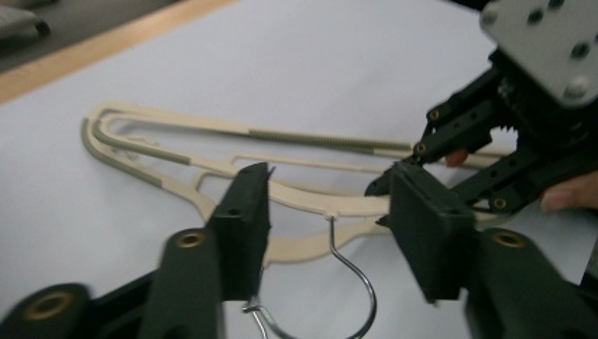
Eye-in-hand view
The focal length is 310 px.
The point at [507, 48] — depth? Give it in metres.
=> 0.138 m.
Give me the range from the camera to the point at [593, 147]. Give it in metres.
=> 0.143 m.
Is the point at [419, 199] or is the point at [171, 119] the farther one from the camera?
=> The point at [171, 119].
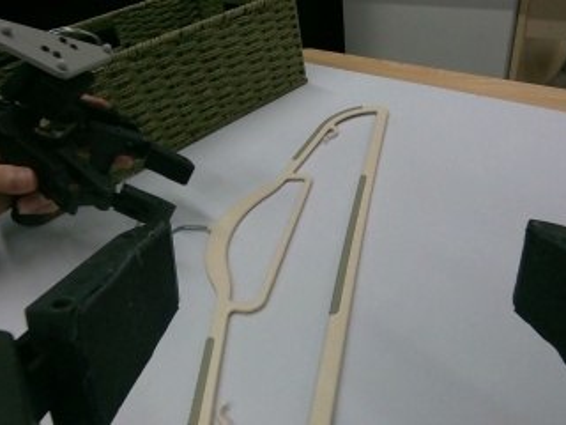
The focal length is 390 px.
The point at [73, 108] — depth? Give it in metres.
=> 0.300 m.
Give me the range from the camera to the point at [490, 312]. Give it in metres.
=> 0.217 m.
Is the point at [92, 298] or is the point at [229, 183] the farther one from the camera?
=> The point at [229, 183].
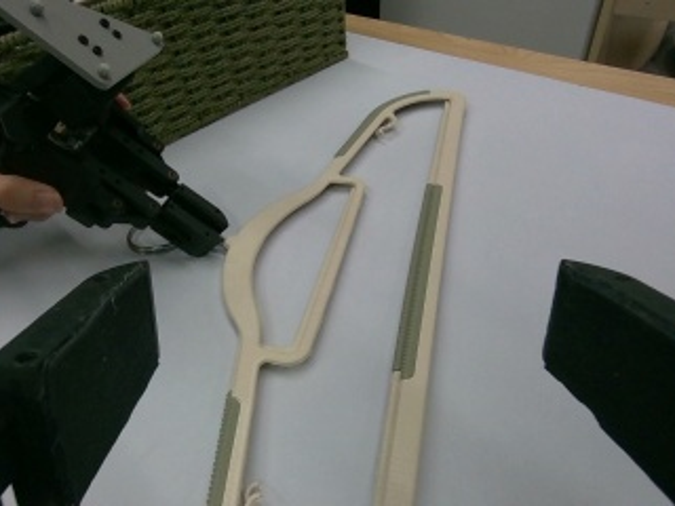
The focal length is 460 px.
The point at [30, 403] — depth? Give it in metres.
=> 0.058 m.
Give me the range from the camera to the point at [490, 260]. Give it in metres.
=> 0.265 m.
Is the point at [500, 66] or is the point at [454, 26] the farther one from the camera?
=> The point at [454, 26].
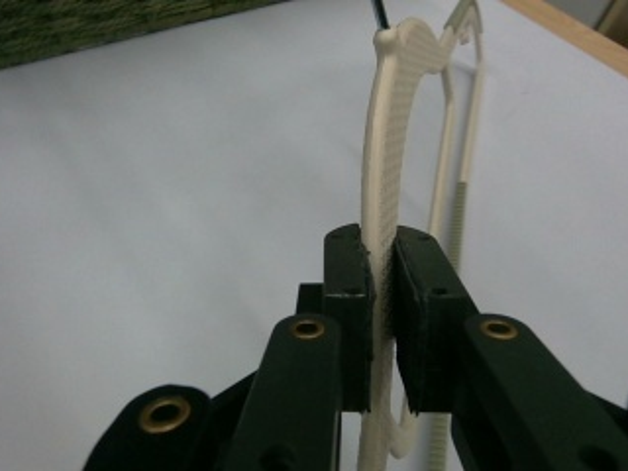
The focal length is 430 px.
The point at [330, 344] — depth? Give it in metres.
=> 0.067 m.
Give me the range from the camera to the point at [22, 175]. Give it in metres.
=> 0.217 m.
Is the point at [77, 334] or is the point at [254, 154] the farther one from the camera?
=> The point at [254, 154].
